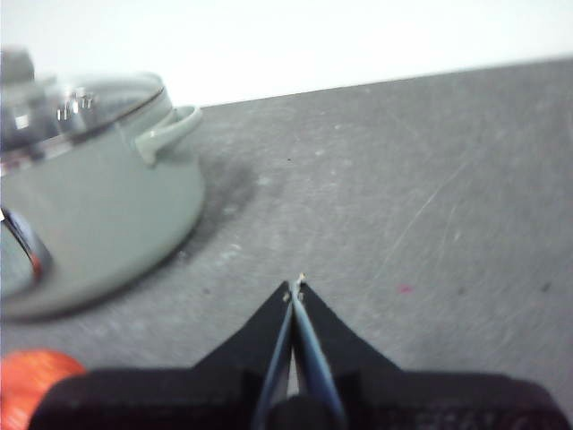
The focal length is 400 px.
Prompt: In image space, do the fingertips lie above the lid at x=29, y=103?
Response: No.

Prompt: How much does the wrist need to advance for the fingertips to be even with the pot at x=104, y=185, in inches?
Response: 6.8 in more.

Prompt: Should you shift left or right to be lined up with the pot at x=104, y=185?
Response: I'd say left.

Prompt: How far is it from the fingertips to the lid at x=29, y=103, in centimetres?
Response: 32.1 cm.

